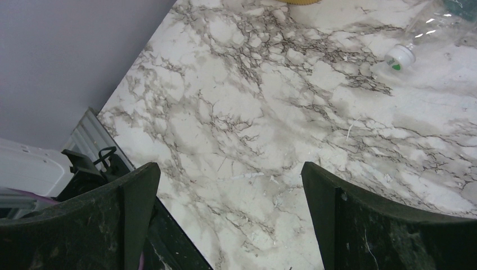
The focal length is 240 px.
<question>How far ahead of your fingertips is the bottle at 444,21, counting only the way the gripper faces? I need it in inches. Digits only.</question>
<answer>10.0</answer>
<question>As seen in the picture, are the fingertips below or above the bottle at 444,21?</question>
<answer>below</answer>
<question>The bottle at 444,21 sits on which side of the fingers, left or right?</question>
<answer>right</answer>
